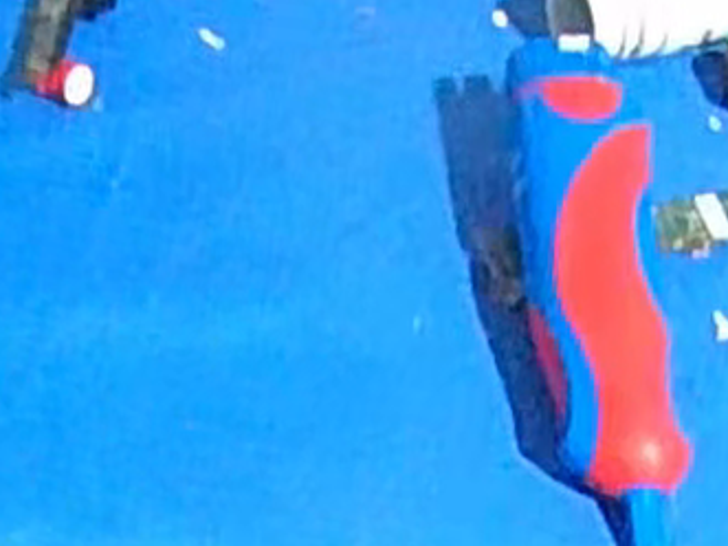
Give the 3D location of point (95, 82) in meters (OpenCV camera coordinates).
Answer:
(-0.076, -0.054, 0.487)

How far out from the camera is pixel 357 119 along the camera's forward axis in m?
0.49

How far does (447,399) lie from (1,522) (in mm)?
113

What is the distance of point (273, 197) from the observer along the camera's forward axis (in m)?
0.47

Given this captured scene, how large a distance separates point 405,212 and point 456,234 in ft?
0.05

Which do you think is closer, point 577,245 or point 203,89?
point 577,245

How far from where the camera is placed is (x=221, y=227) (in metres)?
0.46

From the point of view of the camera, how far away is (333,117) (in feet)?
1.61

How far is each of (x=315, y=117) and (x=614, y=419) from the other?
14.0cm

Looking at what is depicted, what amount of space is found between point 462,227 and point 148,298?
8.6 centimetres

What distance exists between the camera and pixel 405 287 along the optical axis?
449mm

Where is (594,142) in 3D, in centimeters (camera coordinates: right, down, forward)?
(5.9, -3.3, 43.7)

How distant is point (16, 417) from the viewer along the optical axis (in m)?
0.41

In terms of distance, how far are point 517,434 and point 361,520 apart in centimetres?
4.5

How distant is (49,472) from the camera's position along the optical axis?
0.40 m

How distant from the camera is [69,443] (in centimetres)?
40.8

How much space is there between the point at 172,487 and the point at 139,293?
0.204ft

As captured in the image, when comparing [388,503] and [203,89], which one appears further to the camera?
[203,89]

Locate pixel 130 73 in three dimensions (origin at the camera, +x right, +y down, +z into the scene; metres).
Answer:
(-0.067, -0.057, 0.492)

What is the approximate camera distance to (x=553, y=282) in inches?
16.36
